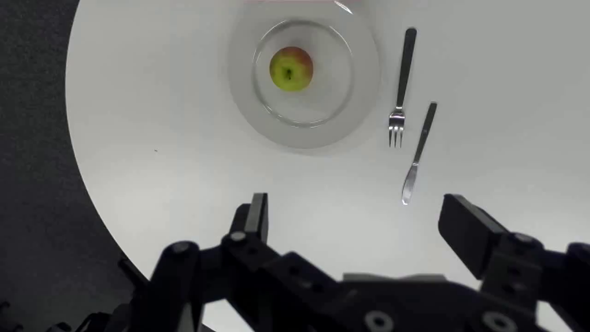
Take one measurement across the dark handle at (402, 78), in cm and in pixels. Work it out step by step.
Real size ~ 12.3 cm
Edges: (398, 107), (412, 27)
Size in the image = sqrt((412 - 398)**2 + (107 - 27)**2) = 81 px
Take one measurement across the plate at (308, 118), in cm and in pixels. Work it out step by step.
Real size ~ 25.2 cm
Edges: (228, 74), (379, 74)
Size in the image = 379 - 228 = 151 px
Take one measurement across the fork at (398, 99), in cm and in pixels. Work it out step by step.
Real size ~ 18.7 cm
Edges: (393, 142), (409, 28)
Size in the image = sqrt((409 - 393)**2 + (142 - 28)**2) = 115 px
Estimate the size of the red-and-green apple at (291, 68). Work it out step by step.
Real size ~ 6.4 cm
Edges: (291, 46), (291, 91)
Size in the image = 91 - 46 = 45 px
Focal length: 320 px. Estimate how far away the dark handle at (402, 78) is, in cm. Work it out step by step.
Distance from the camera = focal length * real size / size in the image = 320 * 12.3 / 81 = 48.6 cm
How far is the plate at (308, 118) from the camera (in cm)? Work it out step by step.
Distance from the camera = focal length * real size / size in the image = 320 * 25.2 / 151 = 53.4 cm
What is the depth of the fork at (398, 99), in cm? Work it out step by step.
Distance from the camera = focal length * real size / size in the image = 320 * 18.7 / 115 = 52.0 cm
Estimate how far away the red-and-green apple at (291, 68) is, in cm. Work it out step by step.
Distance from the camera = focal length * real size / size in the image = 320 * 6.4 / 45 = 45.5 cm
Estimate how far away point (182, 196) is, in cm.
73.9
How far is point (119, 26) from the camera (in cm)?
57.5
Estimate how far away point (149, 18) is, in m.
0.555
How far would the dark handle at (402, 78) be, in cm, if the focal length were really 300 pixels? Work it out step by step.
Distance from the camera = focal length * real size / size in the image = 300 * 12.3 / 81 = 45.6 cm
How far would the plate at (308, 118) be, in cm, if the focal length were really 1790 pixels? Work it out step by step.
Distance from the camera = focal length * real size / size in the image = 1790 * 25.2 / 151 = 298.7 cm
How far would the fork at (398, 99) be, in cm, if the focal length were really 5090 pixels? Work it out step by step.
Distance from the camera = focal length * real size / size in the image = 5090 * 18.7 / 115 = 827.7 cm
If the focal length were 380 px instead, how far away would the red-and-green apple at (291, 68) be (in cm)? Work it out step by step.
Distance from the camera = focal length * real size / size in the image = 380 * 6.4 / 45 = 54.0 cm
